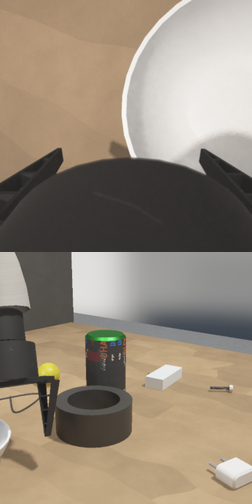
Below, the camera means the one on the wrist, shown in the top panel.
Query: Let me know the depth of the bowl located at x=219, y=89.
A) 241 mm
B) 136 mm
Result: B)
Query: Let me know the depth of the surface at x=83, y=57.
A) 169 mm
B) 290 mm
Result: A)
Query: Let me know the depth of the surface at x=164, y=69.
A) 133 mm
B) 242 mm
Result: A)
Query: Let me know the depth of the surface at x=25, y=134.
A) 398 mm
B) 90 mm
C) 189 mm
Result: C)
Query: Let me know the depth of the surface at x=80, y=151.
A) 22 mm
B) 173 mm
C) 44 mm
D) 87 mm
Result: B)
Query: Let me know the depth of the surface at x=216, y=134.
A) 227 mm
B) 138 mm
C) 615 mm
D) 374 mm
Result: B)
